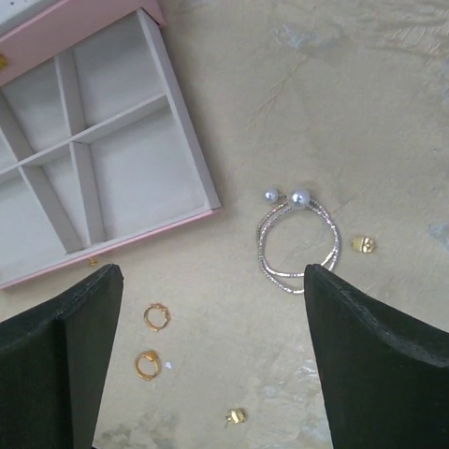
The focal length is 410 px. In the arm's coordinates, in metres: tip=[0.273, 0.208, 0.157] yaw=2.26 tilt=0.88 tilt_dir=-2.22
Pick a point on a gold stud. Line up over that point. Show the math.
Gold stud: pixel (364, 245)
Going straight down, the gripper lands at: (272, 243)
Offset right in the image ≈ 0.063 m
Offset up in the image ≈ 0.000 m
Image right, in the arm's axes = (cos(yaw), sin(yaw)) = (cos(2.26), sin(2.26)) = (-0.636, 0.772)
Image up, in the arm's axes = (-sin(yaw), cos(yaw)) = (-0.772, -0.636)
Move = offset right * image right + offset up * image up = 0.063 * (-0.636, 0.772) + 0.000 * (-0.772, -0.636) = (-0.040, 0.049) m
Target = tip + move = (0.273, 0.208) + (-0.040, 0.049) = (0.233, 0.257) m
Distance to move = sqrt((-0.040)^2 + 0.049^2) = 0.063 m
Lined up before moving (within 0.02 m)? 0.063 >= 0.02, so no
